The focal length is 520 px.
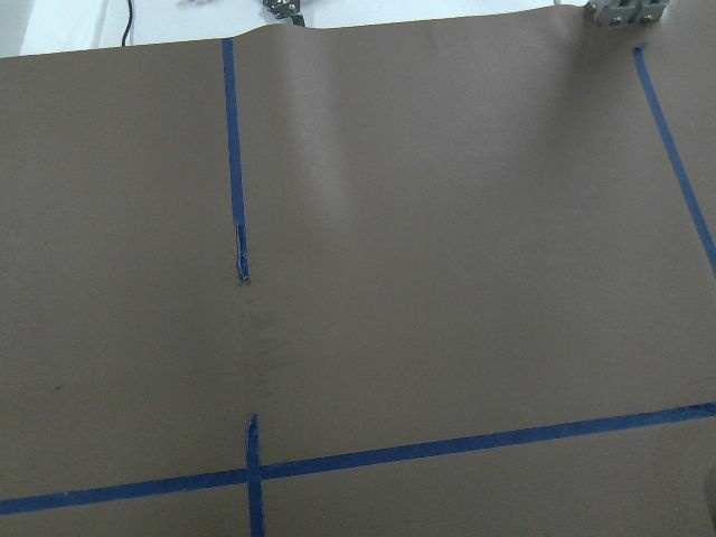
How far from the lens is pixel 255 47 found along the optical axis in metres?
0.51

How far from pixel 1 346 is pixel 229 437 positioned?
0.20m

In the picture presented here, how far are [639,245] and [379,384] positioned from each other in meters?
0.25

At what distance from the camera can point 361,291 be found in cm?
42.8

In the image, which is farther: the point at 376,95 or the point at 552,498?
the point at 376,95

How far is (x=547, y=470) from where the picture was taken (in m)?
0.38

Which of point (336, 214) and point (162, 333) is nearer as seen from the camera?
point (162, 333)

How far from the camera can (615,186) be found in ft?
1.52

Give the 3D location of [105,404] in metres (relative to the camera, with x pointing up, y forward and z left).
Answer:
(-0.101, 0.395, 0.192)

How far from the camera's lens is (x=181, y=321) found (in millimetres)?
417

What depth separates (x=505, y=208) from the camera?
0.46m

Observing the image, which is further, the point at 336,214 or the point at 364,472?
the point at 336,214

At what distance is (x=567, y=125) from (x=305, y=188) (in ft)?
0.82

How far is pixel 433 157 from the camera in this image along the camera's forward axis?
472 mm

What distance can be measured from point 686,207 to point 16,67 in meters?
0.64

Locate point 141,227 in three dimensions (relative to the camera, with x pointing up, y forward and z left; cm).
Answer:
(3.7, 44.4, 18.5)

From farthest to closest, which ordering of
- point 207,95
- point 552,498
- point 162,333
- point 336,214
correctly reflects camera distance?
point 207,95 → point 336,214 → point 162,333 → point 552,498

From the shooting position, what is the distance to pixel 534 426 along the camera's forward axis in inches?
15.55

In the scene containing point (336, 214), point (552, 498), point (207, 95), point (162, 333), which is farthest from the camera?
point (207, 95)

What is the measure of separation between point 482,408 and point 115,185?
14.27 inches

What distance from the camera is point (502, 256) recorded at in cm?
44.1

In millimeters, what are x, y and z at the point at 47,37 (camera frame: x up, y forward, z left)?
(279, 617, 371)
